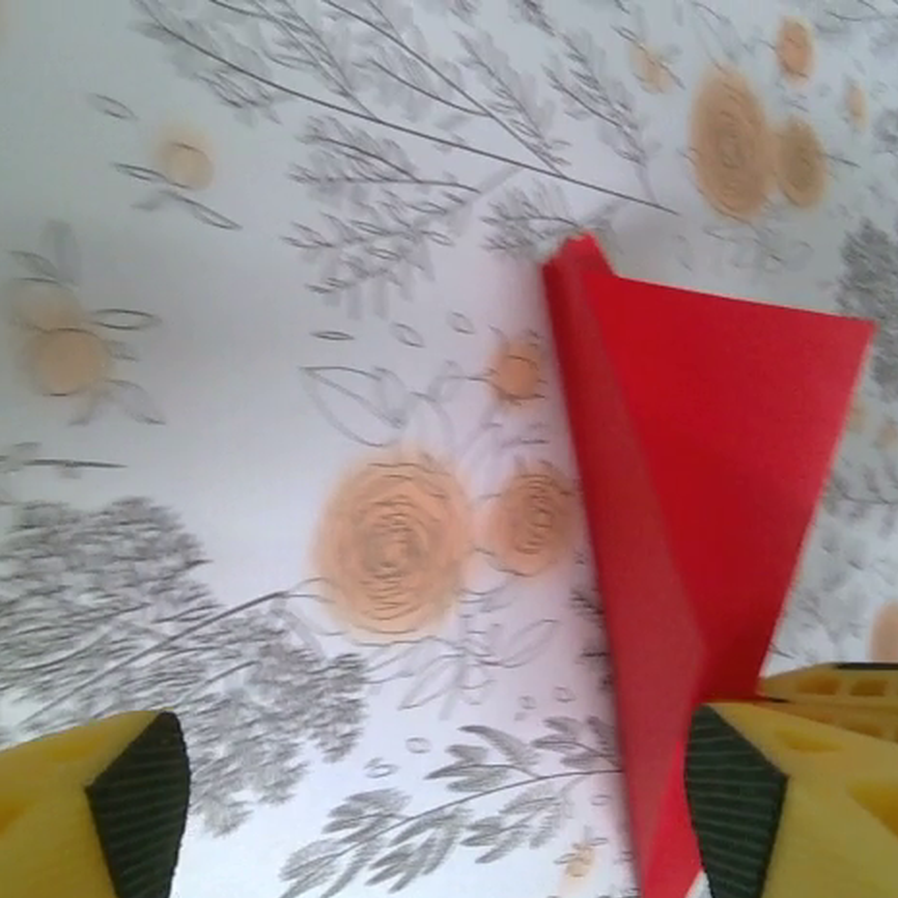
**From fingertips to the red paper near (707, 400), what's the distance?
(A) 198 mm
(B) 33 mm
(C) 109 mm
(D) 60 mm**
C

